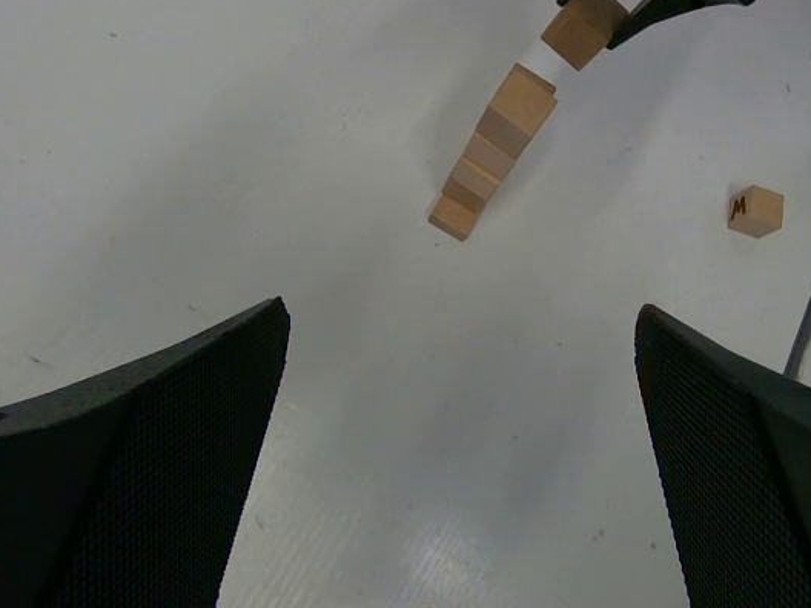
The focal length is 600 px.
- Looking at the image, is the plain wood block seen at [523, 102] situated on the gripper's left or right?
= right
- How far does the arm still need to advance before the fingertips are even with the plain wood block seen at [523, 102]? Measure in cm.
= 18.4
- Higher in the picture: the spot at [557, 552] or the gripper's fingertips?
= the gripper's fingertips
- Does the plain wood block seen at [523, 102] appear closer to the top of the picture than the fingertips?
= yes
